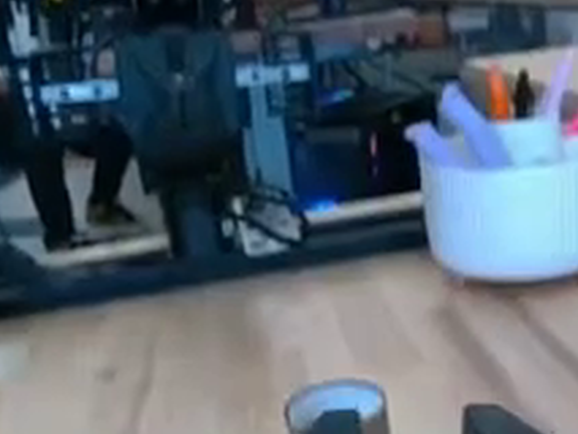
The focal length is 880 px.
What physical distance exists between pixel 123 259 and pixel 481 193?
35.4 cm

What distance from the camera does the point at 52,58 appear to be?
0.60 metres

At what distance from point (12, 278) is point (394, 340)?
0.38m

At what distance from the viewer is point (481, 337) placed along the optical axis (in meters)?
0.57

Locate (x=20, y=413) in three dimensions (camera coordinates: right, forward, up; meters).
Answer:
(-0.176, 0.577, -0.130)

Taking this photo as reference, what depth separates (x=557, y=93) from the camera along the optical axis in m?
0.65

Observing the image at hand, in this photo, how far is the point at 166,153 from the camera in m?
0.58

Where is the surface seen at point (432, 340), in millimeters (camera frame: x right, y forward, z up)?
(96, 581, -82)

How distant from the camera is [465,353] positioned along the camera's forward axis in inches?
21.73

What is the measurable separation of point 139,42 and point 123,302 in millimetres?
267

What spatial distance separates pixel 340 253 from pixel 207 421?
0.943 feet

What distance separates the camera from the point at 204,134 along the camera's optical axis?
0.57 m

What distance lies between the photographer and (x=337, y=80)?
2.85 metres

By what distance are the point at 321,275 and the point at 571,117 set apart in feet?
0.80

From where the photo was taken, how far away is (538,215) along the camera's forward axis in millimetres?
605

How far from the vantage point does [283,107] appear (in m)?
0.62

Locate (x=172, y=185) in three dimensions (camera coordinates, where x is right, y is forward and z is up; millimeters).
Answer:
(-95, 737, 24)
